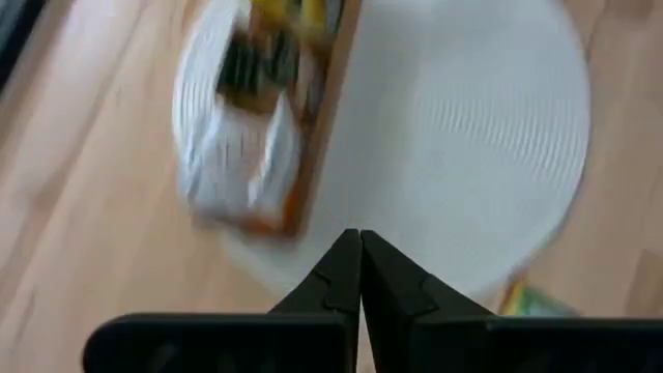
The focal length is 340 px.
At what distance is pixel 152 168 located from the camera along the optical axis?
0.305 metres

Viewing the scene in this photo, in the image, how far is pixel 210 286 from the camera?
0.290 m

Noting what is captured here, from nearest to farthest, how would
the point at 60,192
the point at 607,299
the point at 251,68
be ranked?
the point at 251,68 → the point at 607,299 → the point at 60,192

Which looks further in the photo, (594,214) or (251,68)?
(594,214)

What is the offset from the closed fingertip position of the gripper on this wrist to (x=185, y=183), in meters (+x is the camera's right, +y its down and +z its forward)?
(-0.108, -0.022, 0.113)

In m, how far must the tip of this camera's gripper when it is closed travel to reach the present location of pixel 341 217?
0.182

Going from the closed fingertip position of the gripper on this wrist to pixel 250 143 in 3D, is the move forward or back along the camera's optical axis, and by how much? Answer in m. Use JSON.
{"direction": "forward", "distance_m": 0.123}

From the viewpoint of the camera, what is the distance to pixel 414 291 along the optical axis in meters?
0.067

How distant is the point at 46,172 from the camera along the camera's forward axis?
0.309 meters

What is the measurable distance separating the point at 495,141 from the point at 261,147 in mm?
202

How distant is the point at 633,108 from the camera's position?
292mm

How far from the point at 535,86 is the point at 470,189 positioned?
11.1 cm

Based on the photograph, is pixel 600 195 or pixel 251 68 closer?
pixel 251 68

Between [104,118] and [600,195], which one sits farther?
[104,118]

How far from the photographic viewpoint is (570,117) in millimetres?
292

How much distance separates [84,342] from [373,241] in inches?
12.61

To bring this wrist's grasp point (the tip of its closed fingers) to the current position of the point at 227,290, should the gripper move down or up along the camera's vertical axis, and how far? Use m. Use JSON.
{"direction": "down", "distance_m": 0.069}

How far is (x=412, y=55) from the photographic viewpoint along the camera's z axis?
12.09 inches

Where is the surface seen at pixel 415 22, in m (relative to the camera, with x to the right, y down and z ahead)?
(0.077, -0.155, 0.311)

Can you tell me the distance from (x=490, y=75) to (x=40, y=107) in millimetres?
422

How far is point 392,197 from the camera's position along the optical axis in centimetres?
29.2

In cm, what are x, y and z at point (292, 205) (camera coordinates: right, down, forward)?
(-3.1, 1.2, 25.3)

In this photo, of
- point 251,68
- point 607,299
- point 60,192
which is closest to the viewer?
point 251,68

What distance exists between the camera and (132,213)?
301 millimetres

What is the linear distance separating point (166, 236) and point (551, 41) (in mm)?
389

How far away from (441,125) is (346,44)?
0.361 feet

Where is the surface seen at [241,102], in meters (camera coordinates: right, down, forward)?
(-0.064, -0.061, 0.235)
